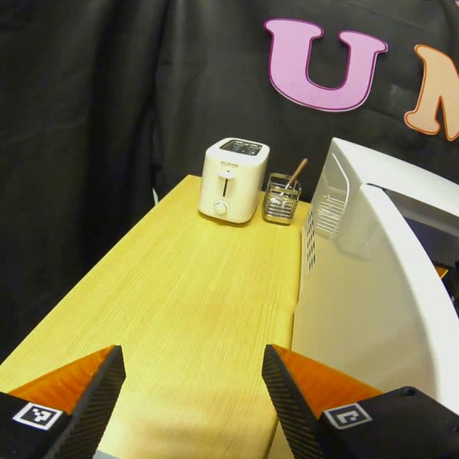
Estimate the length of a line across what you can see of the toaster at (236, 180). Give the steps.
Real size ≈ 12.7 cm
Edges: (201, 173), (260, 186)
Size in the image = sqrt((260 - 201)^2 + (186 - 173)^2) = 60 px
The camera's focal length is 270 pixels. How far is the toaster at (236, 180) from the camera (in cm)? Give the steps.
Depth = focal length * real size / size in the image = 270 * 12.7 / 60 = 57.1 cm
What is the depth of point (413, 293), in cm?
11.9
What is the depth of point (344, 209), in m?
0.298
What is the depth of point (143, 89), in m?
0.652
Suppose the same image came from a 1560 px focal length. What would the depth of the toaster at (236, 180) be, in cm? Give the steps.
Depth = focal length * real size / size in the image = 1560 * 12.7 / 60 = 330.2 cm
